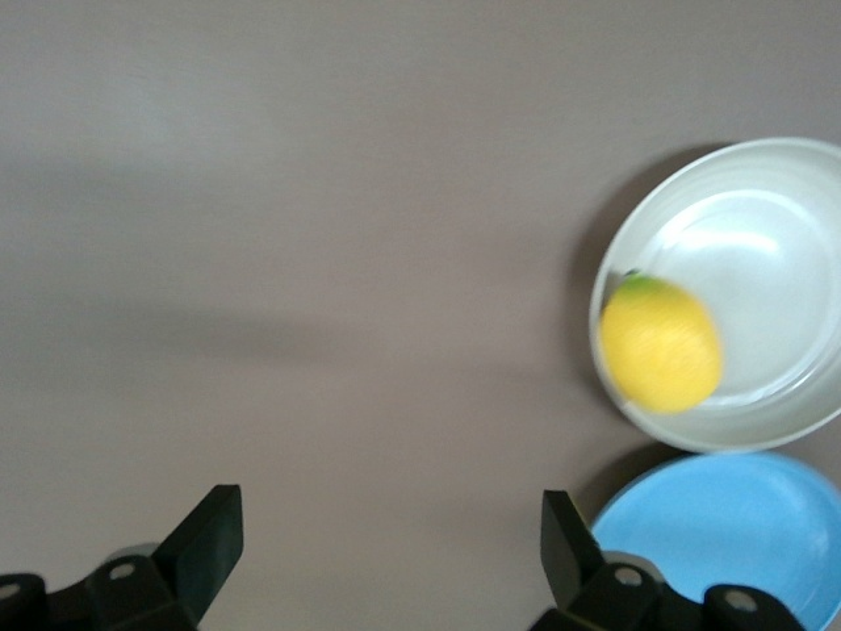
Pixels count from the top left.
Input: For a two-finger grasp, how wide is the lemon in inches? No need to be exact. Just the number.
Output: 3
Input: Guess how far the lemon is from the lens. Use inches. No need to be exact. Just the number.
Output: 11
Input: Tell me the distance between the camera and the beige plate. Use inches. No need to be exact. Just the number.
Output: 12
